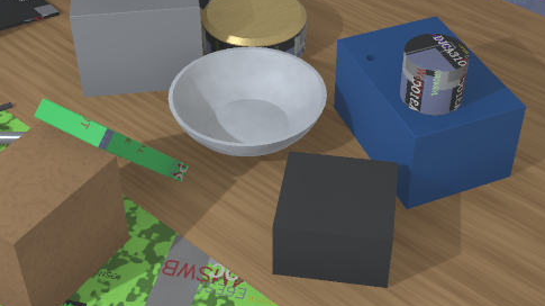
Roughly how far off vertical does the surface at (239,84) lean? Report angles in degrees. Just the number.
48

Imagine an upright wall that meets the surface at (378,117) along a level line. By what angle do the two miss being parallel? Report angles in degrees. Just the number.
0

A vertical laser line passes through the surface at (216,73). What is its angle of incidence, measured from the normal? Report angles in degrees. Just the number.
57

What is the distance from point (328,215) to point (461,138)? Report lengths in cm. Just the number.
10.5

